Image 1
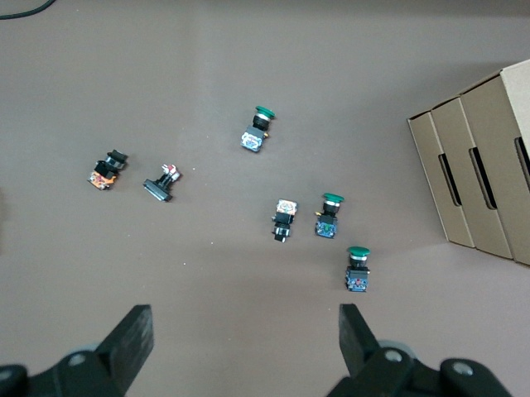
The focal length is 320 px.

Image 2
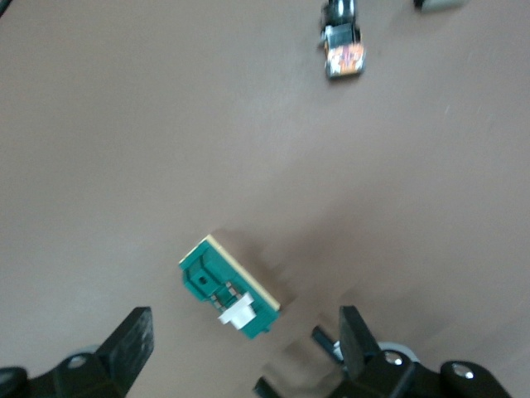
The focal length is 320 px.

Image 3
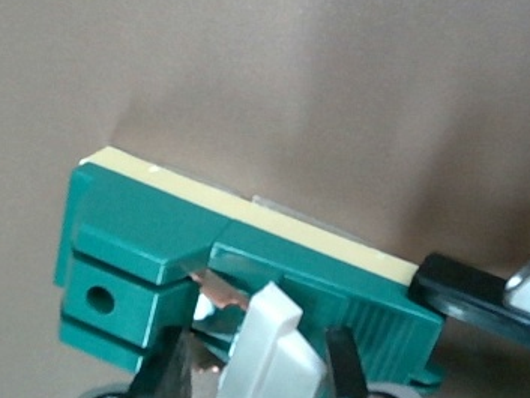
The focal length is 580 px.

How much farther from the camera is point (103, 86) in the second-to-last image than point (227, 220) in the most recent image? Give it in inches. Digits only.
6.9
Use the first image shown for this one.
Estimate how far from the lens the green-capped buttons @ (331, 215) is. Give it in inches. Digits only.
22.8
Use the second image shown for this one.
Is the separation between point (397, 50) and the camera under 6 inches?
no
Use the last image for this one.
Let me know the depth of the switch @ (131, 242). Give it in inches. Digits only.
6.0
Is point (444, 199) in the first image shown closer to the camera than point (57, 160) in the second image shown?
no
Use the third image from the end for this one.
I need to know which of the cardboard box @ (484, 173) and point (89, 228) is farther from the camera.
point (89, 228)
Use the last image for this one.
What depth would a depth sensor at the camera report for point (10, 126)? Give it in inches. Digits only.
8.1
